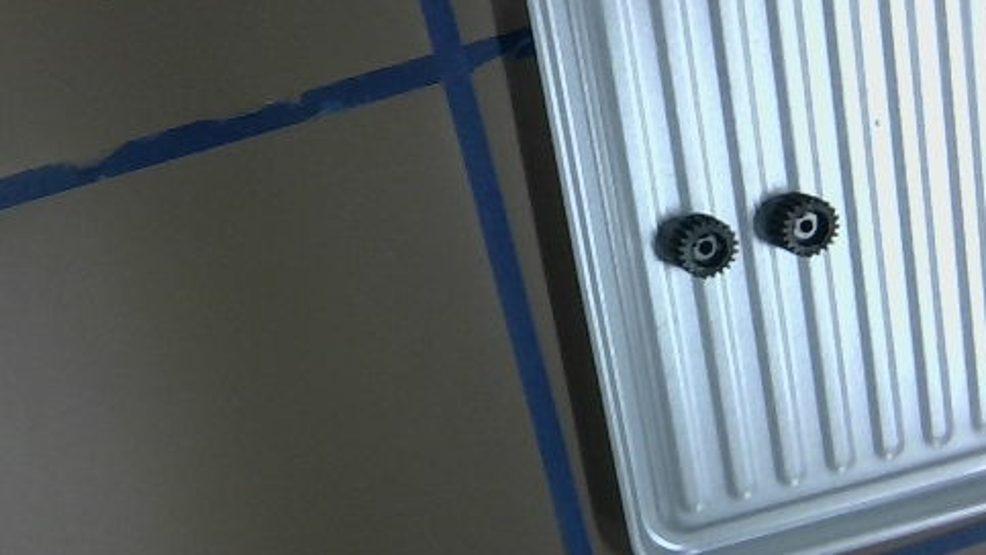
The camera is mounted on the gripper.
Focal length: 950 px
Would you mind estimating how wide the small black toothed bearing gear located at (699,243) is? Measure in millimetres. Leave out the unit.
26
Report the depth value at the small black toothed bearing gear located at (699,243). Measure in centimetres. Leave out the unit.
33.2
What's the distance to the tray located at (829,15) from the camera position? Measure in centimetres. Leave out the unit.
32.7
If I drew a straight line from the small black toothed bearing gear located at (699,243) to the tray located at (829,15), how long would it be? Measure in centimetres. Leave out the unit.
9.0
